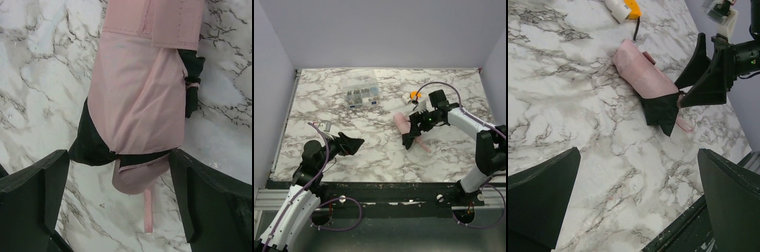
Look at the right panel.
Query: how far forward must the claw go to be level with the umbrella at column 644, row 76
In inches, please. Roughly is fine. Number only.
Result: 9
